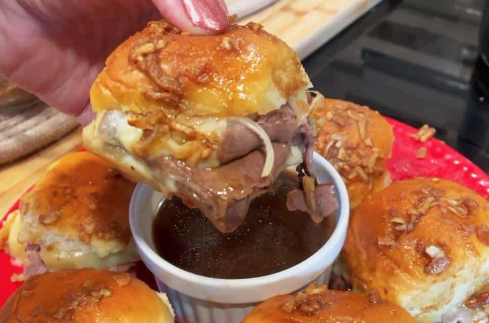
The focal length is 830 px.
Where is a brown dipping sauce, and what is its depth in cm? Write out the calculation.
Pixel: (242, 245)
Opposite edges: (154, 244), (332, 230)
Size in the image = √((332 - 154)² + (244 - 230)²) = 179 px
Actual size ≈ 6.5 cm
Depth = focal length × actual size / size in the image = 830 × 6.5 / 179 = 30.1 cm
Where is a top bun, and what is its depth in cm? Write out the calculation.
Pixel: (199, 73)
Opposite edges: (96, 79), (303, 70)
Size in the image = √((303 - 96)² + (79 - 70)²) = 207 px
Actual size ≈ 6.2 cm
Depth = focal length × actual size / size in the image = 830 × 6.2 / 207 = 24.9 cm
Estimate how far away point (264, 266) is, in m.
0.291
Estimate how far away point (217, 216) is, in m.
0.246
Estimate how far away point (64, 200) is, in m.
0.315
